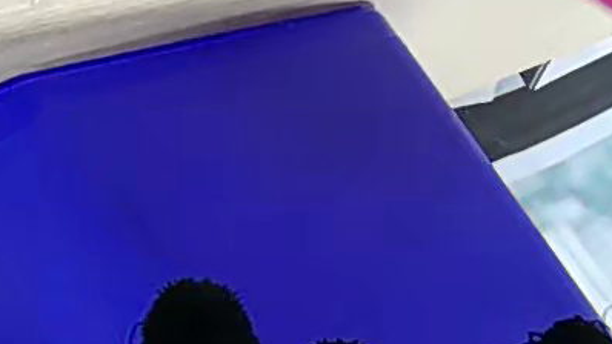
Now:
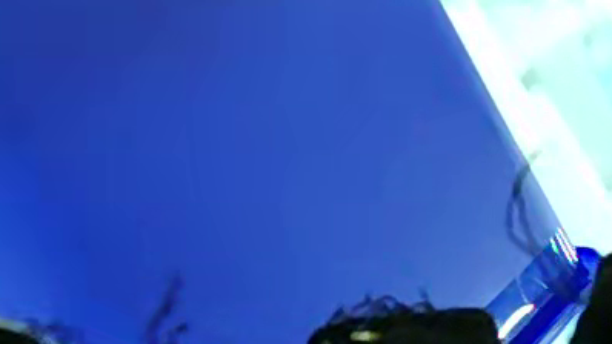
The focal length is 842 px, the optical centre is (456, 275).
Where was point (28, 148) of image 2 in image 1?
out of view
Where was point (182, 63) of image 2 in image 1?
[350, 321]
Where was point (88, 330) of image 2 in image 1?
out of view
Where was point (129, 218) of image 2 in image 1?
out of view
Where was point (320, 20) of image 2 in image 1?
[452, 274]
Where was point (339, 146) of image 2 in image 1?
out of view
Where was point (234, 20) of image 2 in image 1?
[387, 282]
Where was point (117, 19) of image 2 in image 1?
[303, 292]
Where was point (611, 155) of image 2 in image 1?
out of view
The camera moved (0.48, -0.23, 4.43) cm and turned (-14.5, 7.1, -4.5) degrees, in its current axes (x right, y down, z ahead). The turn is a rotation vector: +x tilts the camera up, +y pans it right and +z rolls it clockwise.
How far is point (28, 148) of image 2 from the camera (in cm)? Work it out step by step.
Same point in image 1: out of view, so can't triangulate
Estimated depth ≈ 18.5 cm
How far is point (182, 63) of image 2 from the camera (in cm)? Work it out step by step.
Same point in image 1: (350, 321)
Lens distortion: small
With the camera's turn undone = (350, 321) rotated by (14.5, -7.1, 4.5) degrees = (243, 91)
Disparity in x = 243 - 182 = 61 px
Pixels from centre = 243 - 456 = -213 px
Depth = (focal length × move right - pixels from centre × move ahead) / disparity = (842 × 0.48 - (-213) × 4.43) / 61 = (404.16 - (-943.59)) / 61 = 1347.75 / 61 = 22.1 cm
